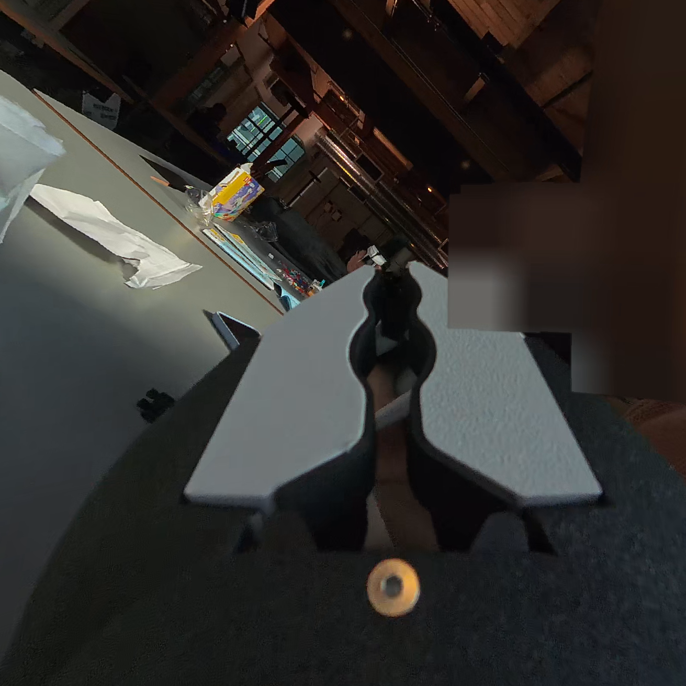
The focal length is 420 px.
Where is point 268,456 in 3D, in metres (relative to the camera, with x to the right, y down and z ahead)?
(-0.011, 0.018, 0.074)

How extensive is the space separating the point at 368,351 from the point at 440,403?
0.091 ft

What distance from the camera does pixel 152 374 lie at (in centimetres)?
30.8

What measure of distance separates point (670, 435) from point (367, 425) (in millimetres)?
273

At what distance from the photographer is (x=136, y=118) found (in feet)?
12.32

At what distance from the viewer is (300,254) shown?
1.64 metres

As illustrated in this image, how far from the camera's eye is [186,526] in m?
0.07

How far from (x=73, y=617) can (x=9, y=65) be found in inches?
135.40

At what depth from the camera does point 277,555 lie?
0.189 feet

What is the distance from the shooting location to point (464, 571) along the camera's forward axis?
0.174 feet

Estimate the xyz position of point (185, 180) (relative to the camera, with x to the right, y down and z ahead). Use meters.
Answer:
(-0.450, -0.481, 1.257)

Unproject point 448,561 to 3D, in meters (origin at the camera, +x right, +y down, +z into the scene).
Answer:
(0.013, 0.027, 0.054)

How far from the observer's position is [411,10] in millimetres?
4201

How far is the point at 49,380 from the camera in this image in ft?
0.77

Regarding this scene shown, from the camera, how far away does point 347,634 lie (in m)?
0.05

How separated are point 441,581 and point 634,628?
2.1 centimetres
